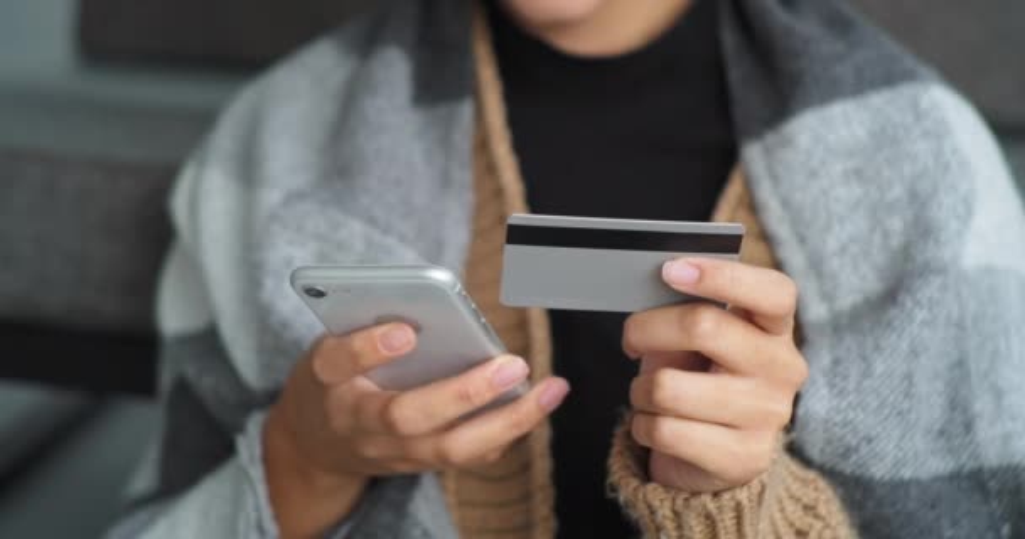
Give the depth of the grey credit card at x=604, y=260 relative to the camera. Measure in centimetres. Format: JSON
Answer:
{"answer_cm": 54.0}
From the camera, how far is the spot at pixel x=892, y=373? Measure in centimetres. Format: JSON
Answer:
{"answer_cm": 66.8}
Which is further off, the spot at pixel x=560, y=251 or the spot at pixel x=862, y=233? Format: JSON
Answer:
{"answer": "spot at pixel x=862, y=233"}
Along the viewing direction, how far away is the spot at pixel x=297, y=251? Measure in centimetres. Format: JSON
Answer:
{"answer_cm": 74.4}
I want to know how far the spot at pixel x=560, y=251 is from the grey credit card at x=604, y=260. Measure in centimetres. Format: JSON
Answer:
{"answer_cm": 1.6}
Estimate the real-world distance between the spot at pixel x=862, y=233 and the spot at pixel x=892, y=373. Measure in centimetres. Format: JSON
Answer:
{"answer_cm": 7.1}
